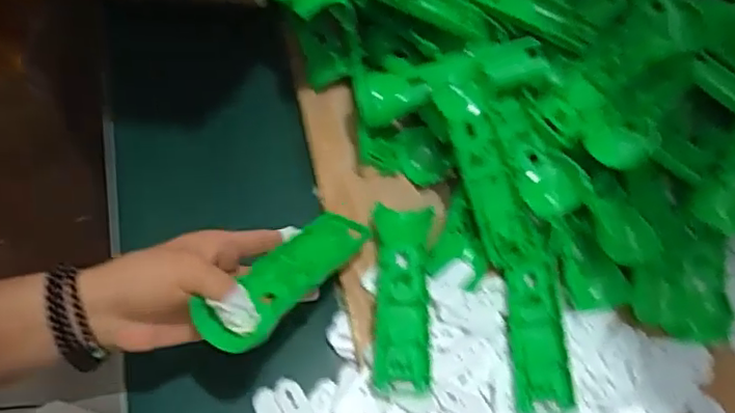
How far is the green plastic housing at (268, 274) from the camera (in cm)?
44.1
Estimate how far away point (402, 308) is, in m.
0.497
